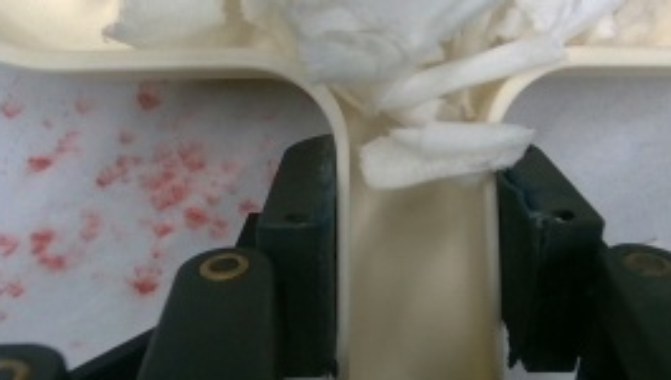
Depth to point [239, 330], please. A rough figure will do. 6cm
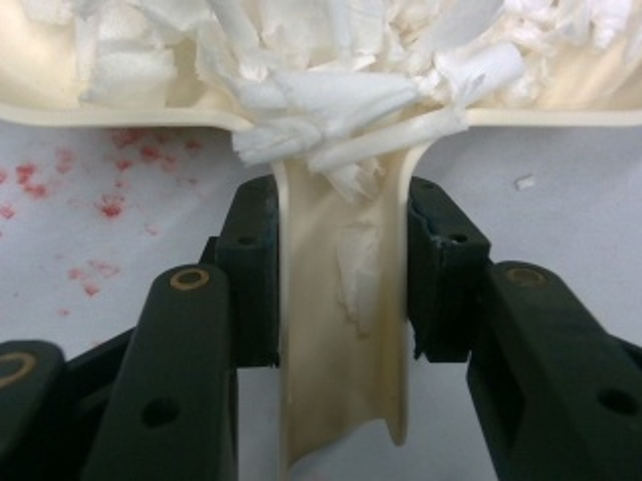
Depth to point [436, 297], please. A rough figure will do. 7cm
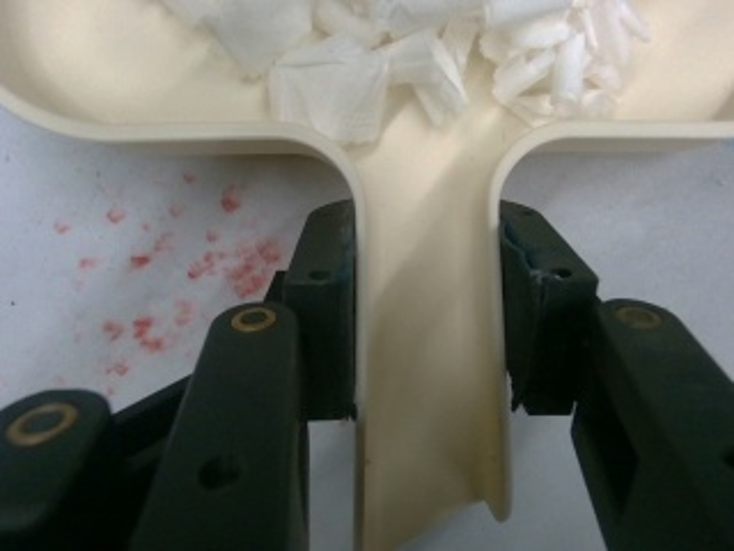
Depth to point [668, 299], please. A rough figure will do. 11cm
